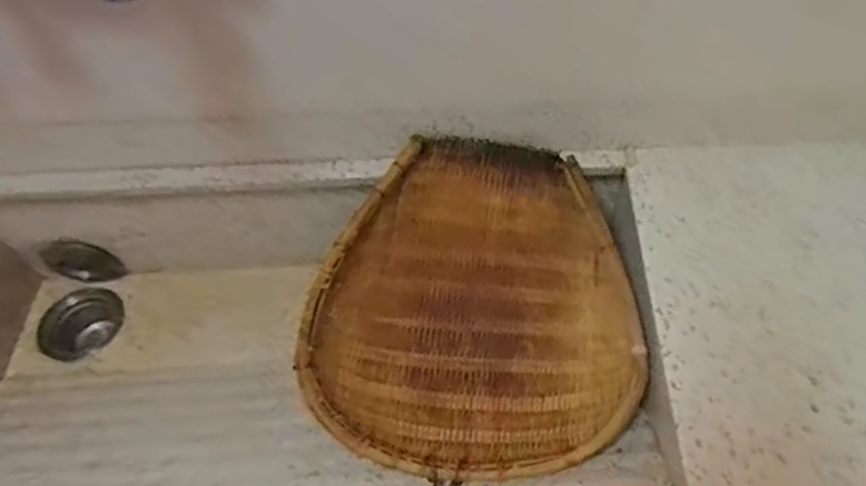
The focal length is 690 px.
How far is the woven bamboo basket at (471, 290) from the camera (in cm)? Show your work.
Endpoints: (295, 350), (648, 350)
Actual span ≈ 36.3 cm
Span in the image = 648 − 295 = 353 px
Distance from the camera = focal length × actual span ÷ span in the image = 690 × 36.3 ÷ 353 = 71.0 cm
